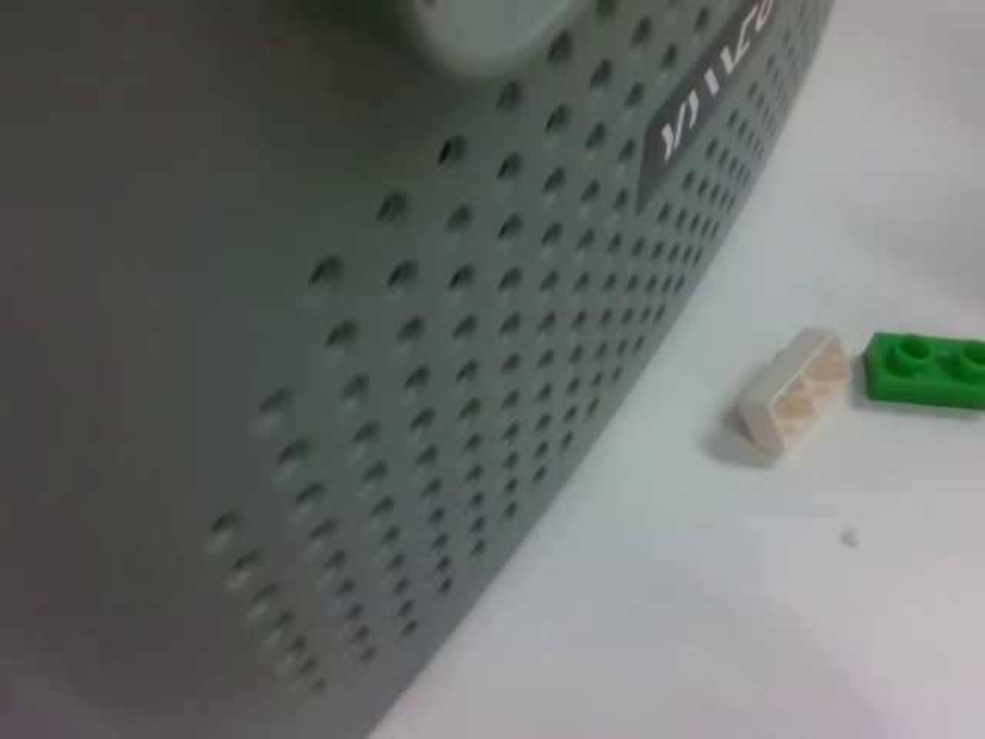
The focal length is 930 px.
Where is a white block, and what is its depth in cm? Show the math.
Position in the image: (793, 394)
Edges: (748, 439), (843, 344)
Span in pixels = √((843 − 748)² + (439 − 344)²) = 134 px
Actual span ≈ 3.5 cm
Distance from the camera = focal length × actual span ÷ span in pixels = 930 × 3.5 ÷ 134 = 24.3 cm
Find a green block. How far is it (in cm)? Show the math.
Position in the image: (922, 370)
Edges: (918, 406), (925, 335)
Span in pixels = √((925 − 918)² + (406 − 335)²) = 71 px
Actual span ≈ 1.8 cm
Distance from the camera = focal length × actual span ÷ span in pixels = 930 × 1.8 ÷ 71 = 23.6 cm
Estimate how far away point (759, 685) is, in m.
0.207
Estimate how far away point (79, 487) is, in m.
0.076
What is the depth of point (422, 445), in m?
0.131
